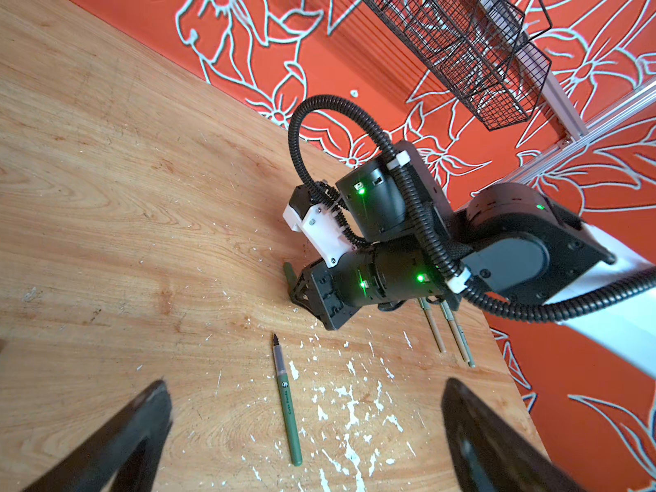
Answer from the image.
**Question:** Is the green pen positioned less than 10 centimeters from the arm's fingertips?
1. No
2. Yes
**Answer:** 1

